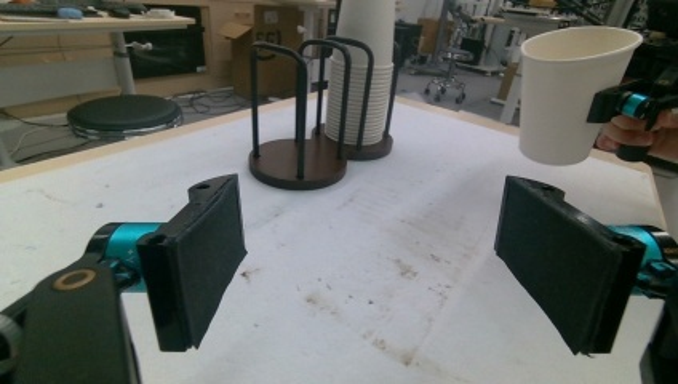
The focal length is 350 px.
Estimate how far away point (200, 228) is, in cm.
7.7
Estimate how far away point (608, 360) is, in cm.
20.8
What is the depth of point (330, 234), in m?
0.29
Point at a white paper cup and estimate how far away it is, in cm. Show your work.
Position in the image: (557, 128)
Endpoints: (579, 161), (582, 27)
Size in pixels = sqrt((582 - 579)**2 + (161 - 27)**2) = 134 px
Real size ~ 10.8 cm
Depth = focal length * real size / size in pixels = 350 * 10.8 / 134 = 28.2 cm
